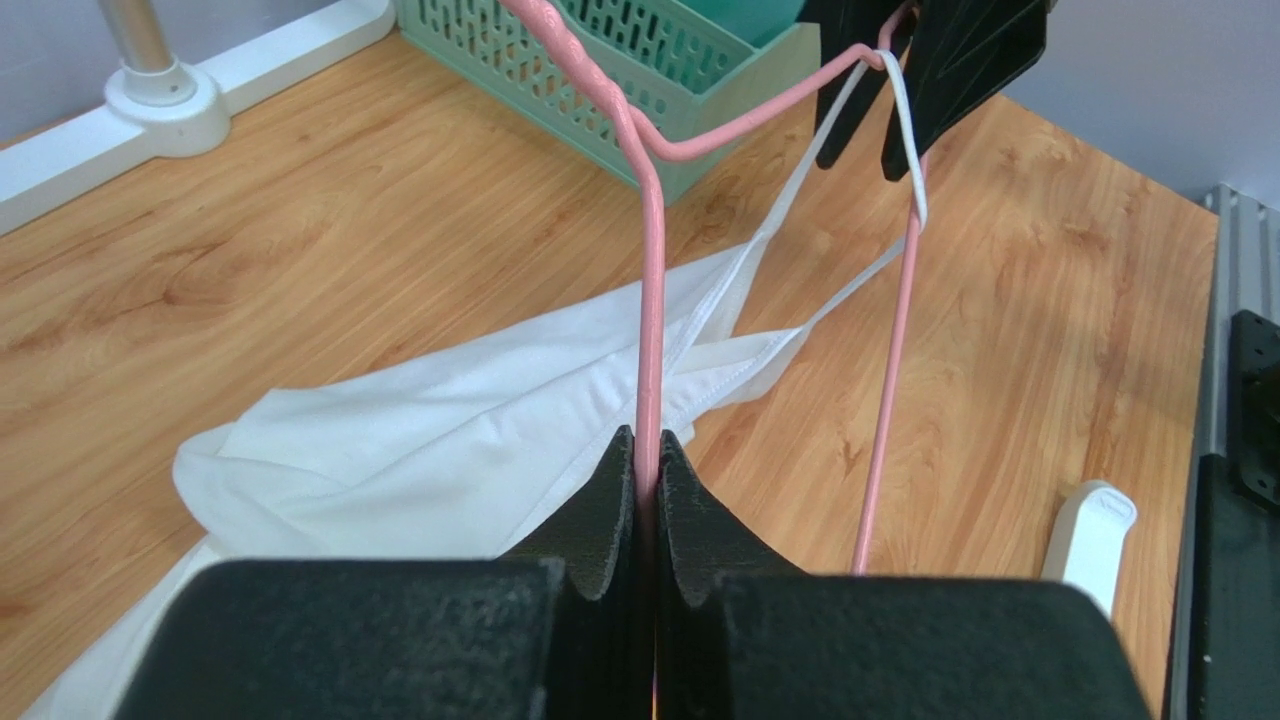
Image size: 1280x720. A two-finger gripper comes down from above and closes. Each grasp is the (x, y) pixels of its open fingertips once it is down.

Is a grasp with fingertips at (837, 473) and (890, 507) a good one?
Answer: Yes

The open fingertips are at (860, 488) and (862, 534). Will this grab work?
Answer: No

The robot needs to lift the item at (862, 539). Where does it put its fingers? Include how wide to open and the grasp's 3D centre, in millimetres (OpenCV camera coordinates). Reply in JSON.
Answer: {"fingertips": [[838, 502], [884, 518]], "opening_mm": 27, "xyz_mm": [118, 80, 360]}

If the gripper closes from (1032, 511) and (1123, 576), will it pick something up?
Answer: Yes

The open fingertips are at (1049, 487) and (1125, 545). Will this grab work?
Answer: Yes

